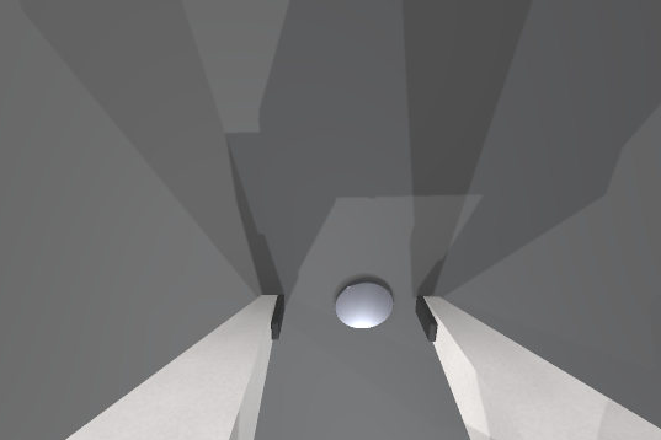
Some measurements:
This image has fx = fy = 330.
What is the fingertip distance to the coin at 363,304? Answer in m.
About 0.005 meters.
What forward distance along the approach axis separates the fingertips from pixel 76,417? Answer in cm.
About 0.6 centimeters.
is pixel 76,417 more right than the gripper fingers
No.
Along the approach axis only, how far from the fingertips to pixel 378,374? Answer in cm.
About 0.8 centimeters.
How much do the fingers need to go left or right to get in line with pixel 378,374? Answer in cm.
Right: 1.3 centimeters.
